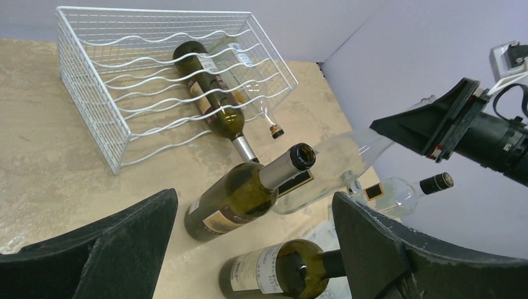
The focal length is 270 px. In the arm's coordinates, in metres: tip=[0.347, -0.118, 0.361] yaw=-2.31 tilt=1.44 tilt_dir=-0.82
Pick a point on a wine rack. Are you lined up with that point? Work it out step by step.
Wine rack: pixel (117, 43)
Spot straight below the gripper: (138, 276)
Gap right in the image ~ -0.133 m
Gap up in the image ~ 0.325 m
Image right, in the arm's axes = (cos(yaw), sin(yaw)) = (cos(-2.31), sin(-2.31)) = (-0.674, -0.739)
Image up, in the arm's axes = (-sin(yaw), cos(yaw)) = (0.739, -0.674)
Move = gap right * image right + gap up * image up = -0.133 * (-0.674, -0.739) + 0.325 * (0.739, -0.674) = (0.330, -0.121) m
Target = tip + move = (0.347, -0.118) + (0.330, -0.121) = (0.677, -0.239) m
Length of the move = sqrt(0.330**2 + (-0.121)**2) = 0.351 m
Lined up (within 0.02 m)? 0.351 >= 0.02, so no
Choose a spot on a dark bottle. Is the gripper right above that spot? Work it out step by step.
Dark bottle: pixel (286, 270)
Spot straight below the gripper: (138, 276)
Gap right in the image ~ 0.136 m
Gap up in the image ~ -0.005 m (as if seen from straight overhead; perspective puts the point's pixel above the landing spot)
Image right, in the arm's axes = (cos(yaw), sin(yaw)) = (cos(-2.31), sin(-2.31)) = (-0.674, -0.739)
Image up, in the arm's axes = (-sin(yaw), cos(yaw)) = (0.739, -0.674)
Move = gap right * image right + gap up * image up = 0.136 * (-0.674, -0.739) + (-0.005) * (0.739, -0.674) = (-0.095, -0.097) m
Target = tip + move = (0.347, -0.118) + (-0.095, -0.097) = (0.252, -0.215) m
Length of the move = sqrt((-0.095)**2 + (-0.097)**2) = 0.136 m
Lined up (within 0.02 m)? 0.136 >= 0.02, so no
